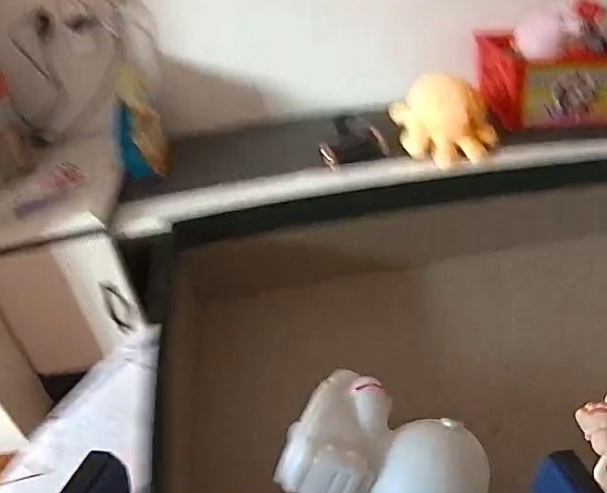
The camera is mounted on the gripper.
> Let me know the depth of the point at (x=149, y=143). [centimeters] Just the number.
112
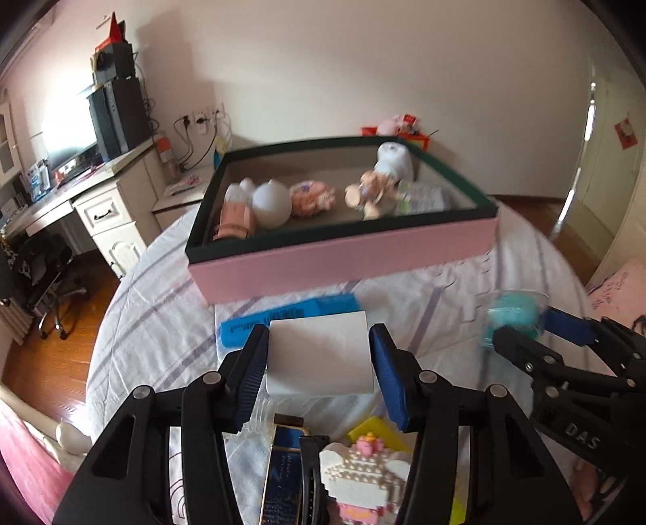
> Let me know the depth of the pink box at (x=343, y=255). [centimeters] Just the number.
19
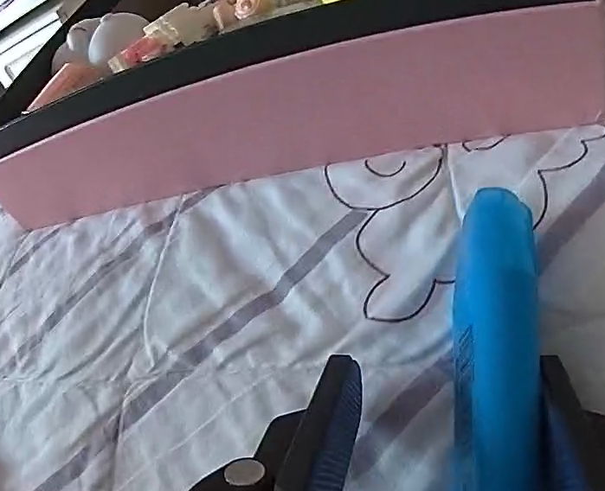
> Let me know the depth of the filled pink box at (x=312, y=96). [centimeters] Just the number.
17
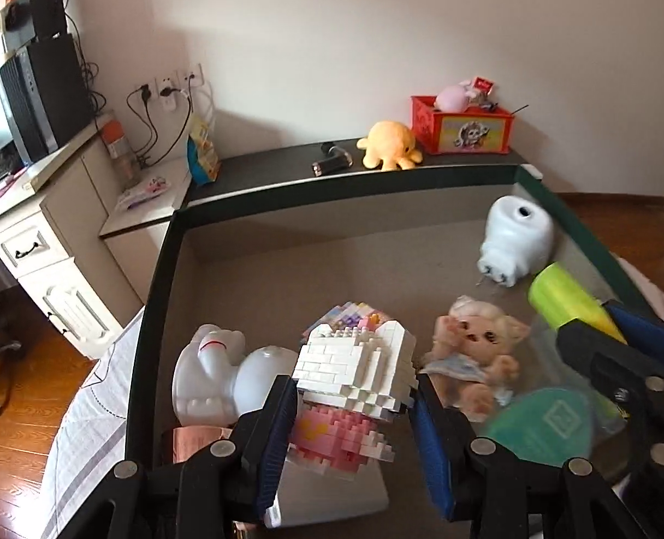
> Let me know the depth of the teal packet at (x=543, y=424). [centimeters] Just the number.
12
